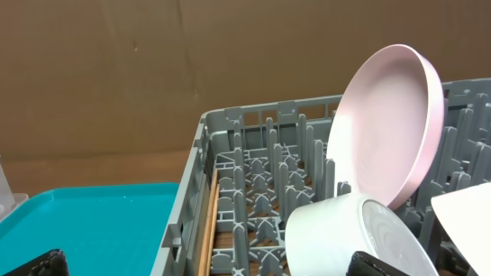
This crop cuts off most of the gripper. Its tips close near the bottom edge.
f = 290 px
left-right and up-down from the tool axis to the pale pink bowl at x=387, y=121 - Right by 19.3cm, then down by 2.1cm.
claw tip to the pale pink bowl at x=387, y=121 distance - 30.2cm.
